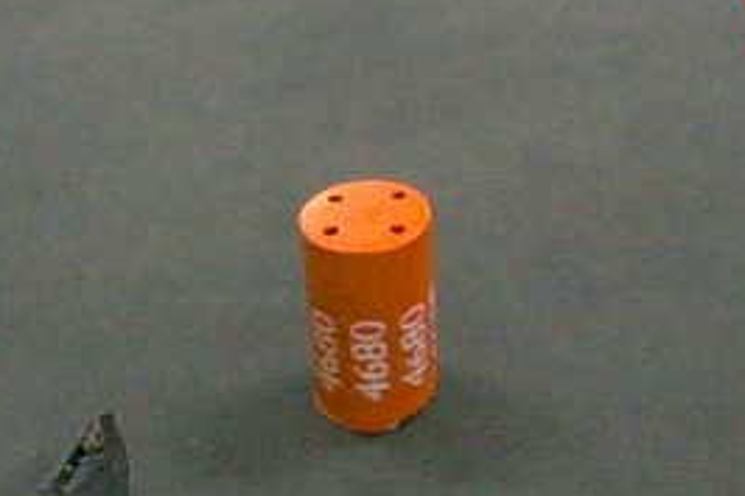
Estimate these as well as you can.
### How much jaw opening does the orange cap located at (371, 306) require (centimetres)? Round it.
Roughly 4 cm.

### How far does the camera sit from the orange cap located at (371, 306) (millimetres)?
Roughly 378 mm.

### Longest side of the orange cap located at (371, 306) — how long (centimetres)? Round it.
Roughly 9 cm.

